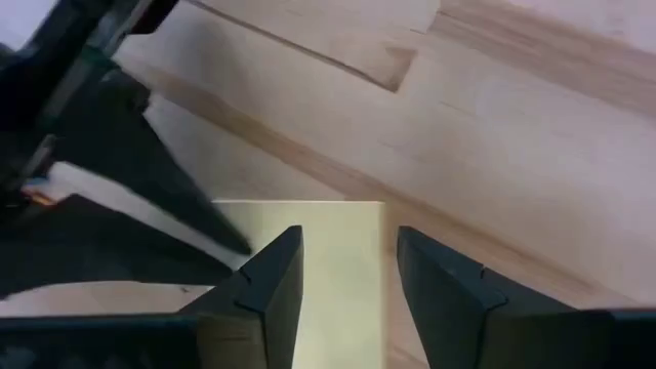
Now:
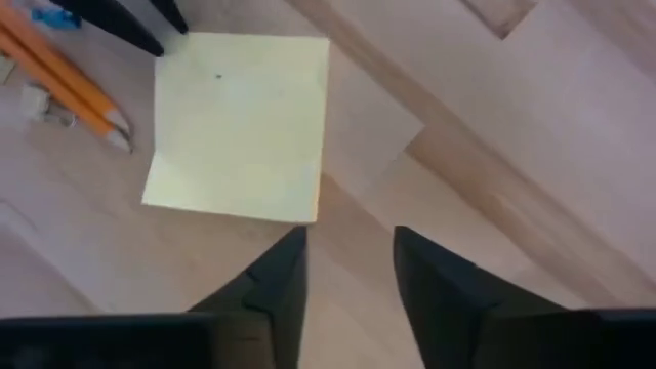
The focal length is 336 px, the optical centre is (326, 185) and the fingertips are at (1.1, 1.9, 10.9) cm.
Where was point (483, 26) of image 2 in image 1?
[371, 84]
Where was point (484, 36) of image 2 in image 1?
[376, 94]
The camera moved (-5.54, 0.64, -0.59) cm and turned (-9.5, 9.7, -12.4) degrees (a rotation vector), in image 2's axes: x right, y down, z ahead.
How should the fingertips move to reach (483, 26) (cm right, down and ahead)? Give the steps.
In image 1: (371, 84)
Lens distortion: small
Without the rotation = (371, 84) rotated by (9.5, -9.7, 12.4) degrees = (343, 28)
Parallax in x = 343 - 483 = -140 px
Pixels from centre = 343 - 326 = 17 px
Depth = (focal length * move right - pixels from centre * move ahead) / parallax = (336 * (-5.54) - 17 * (-0.59)) / (-140) = (-1861.44 - (-10.03)) / (-140) = -1851.41 / (-140) = 13.2 cm
Right of the camera = (x - centre x) * depth / focal length = (483 - 326) * 13.2 / 336 = 6.2 cm
Down from the camera = (y - centre y) * depth / focal length = (26 - 185) * 13.2 / 336 = -6.2 cm
Offset = (right, down, depth) - fingertips = (6.2, -6.2, 13.2) - (1.1, 1.9, 10.9) = (5.1, -8.1, 2.3) cm
Between the fingers? no
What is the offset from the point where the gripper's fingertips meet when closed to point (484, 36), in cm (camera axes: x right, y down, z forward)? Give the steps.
In image 1: (376, 94)
Lens distortion: small
Without the rotation = (376, 94) rotated by (9.5, -9.7, 12.4) degrees = (346, 41)
Parallax in x = 346 - 484 = -138 px
Pixels from centre = 346 - 326 = 20 px
Depth = (focal length * move right - pixels from centre * move ahead) / parallax = (336 * (-5.54) - 20 * (-0.59)) / (-138) = (-1861.44 - (-11.8)) / (-138) = -1849.64 / (-138) = 13.4 cm
Right of the camera = (x - centre x) * depth / focal length = (484 - 326) * 13.4 / 336 = 6.3 cm
Down from the camera = (y - centre y) * depth / focal length = (36 - 185) * 13.4 / 336 = -5.9 cm
Offset = (right, down, depth) - fingertips = (6.3, -5.9, 13.4) - (1.1, 1.9, 10.9) = (5.2, -7.8, 2.5) cm
Between the fingers? no
